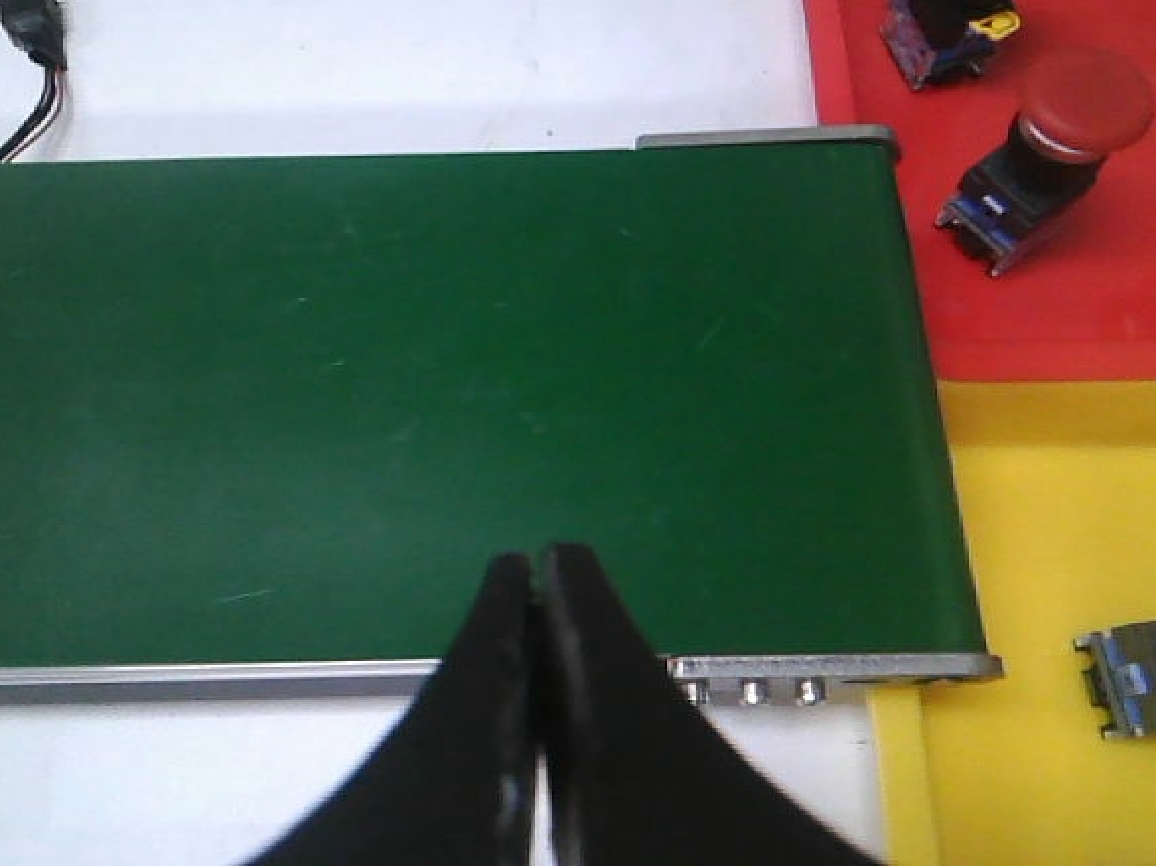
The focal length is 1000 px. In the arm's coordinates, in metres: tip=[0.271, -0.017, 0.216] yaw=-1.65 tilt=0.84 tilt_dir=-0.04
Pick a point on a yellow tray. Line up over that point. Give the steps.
Yellow tray: pixel (998, 773)
Where the gripper would land: (585, 755)
Gap right in the image ≈ 0.118 m
Gap up in the image ≈ 0.000 m
Image right, in the arm's axes = (cos(yaw), sin(yaw)) = (cos(-1.65), sin(-1.65)) = (-0.079, -0.997)
Image up, in the arm's axes = (-sin(yaw), cos(yaw)) = (0.997, -0.079)
Move = gap right * image right + gap up * image up = 0.118 * (-0.079, -0.997) + 0.000 * (0.997, -0.079) = (-0.009, -0.118) m
Target = tip + move = (0.271, -0.017) + (-0.009, -0.118) = (0.262, -0.135) m
Length of the move = sqrt((-0.009)^2 + (-0.118)^2) = 0.118 m
Lined up already (within 0.02 m)? 0.118 >= 0.02, so no
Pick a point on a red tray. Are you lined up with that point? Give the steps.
Red tray: pixel (1094, 307)
Where the gripper would land: (585, 755)
Gap right in the image ≈ 0.182 m
Gap up in the image ≈ 0.150 m
Image right, in the arm's axes = (cos(yaw), sin(yaw)) = (cos(-1.65), sin(-1.65)) = (-0.079, -0.997)
Image up, in the arm's axes = (-sin(yaw), cos(yaw)) = (0.997, -0.079)
Move = gap right * image right + gap up * image up = 0.182 * (-0.079, -0.997) + 0.150 * (0.997, -0.079) = (0.135, -0.193) m
Target = tip + move = (0.271, -0.017) + (0.135, -0.193) = (0.406, -0.210) m
Length of the move = sqrt(0.135^2 + (-0.193)^2) = 0.236 m
Lined up (within 0.02 m)? 0.236 >= 0.02, so no
